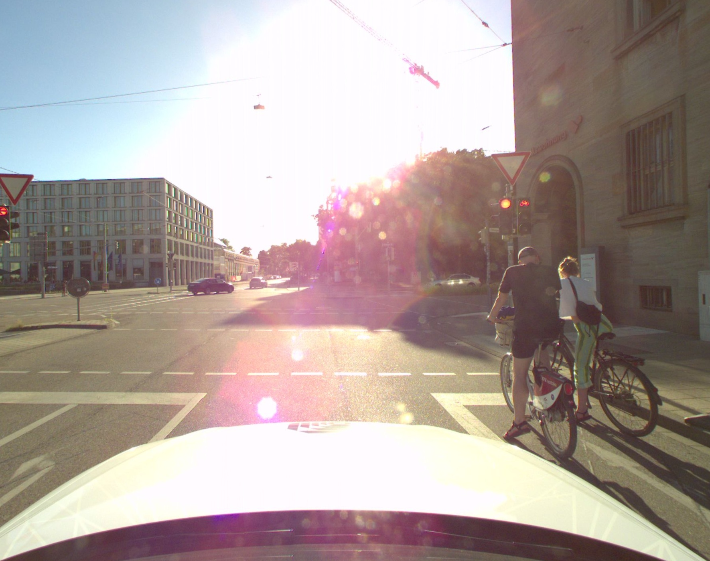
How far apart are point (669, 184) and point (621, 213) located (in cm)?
140

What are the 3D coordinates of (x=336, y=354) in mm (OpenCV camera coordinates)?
(-381, 1340, 7191)

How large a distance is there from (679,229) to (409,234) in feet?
114

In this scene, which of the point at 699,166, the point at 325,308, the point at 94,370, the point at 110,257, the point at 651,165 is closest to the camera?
the point at 94,370

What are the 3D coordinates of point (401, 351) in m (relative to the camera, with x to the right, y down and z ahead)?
(0.90, 1.45, 8.26)

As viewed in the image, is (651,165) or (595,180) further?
(595,180)

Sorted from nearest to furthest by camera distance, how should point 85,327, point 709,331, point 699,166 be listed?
point 709,331
point 699,166
point 85,327

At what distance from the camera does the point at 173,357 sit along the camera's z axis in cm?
720

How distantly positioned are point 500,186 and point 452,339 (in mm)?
37917

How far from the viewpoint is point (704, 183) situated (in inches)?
323

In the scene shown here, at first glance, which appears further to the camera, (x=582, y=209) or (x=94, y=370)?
(x=582, y=209)

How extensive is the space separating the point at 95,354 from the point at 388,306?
1362 cm

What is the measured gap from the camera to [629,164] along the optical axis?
9.96 m

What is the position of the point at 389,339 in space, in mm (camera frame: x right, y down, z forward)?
(783, 1433, 9806)

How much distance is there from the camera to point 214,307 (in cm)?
1871

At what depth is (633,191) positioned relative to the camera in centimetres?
992

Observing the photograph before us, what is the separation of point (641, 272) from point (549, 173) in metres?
5.05

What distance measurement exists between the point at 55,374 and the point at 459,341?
8184 millimetres

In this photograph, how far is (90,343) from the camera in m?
8.50

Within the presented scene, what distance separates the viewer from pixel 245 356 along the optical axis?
7364mm

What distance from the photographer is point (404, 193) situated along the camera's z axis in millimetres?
42507

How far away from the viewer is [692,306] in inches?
337

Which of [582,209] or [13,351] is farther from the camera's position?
[582,209]
